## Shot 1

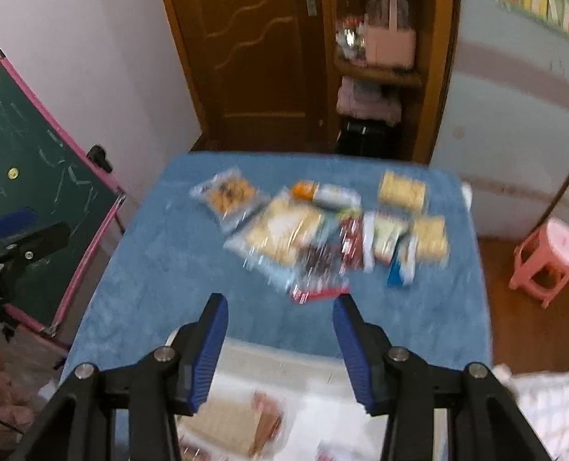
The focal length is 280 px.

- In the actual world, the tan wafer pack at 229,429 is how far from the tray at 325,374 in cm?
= 12.9
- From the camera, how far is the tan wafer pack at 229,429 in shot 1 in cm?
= 25.1
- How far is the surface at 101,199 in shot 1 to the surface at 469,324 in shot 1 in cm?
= 93.3
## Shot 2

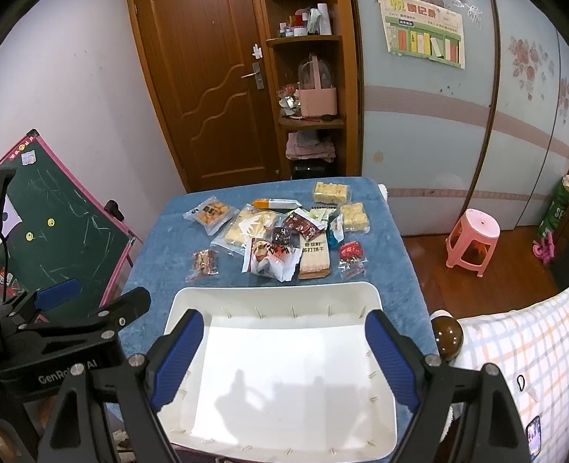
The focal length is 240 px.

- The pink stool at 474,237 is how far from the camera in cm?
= 92.6
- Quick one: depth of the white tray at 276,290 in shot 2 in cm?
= 33.0
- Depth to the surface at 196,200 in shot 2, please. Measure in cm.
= 68.5
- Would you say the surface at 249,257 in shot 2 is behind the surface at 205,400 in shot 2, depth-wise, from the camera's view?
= yes
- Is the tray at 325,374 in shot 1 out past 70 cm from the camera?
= no
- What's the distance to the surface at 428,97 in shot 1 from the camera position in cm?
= 70.6
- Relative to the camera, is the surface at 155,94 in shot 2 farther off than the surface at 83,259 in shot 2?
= yes
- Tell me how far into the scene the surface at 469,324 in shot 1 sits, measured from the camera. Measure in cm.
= 32.5
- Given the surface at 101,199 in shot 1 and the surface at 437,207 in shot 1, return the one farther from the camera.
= surface at 101,199 in shot 1
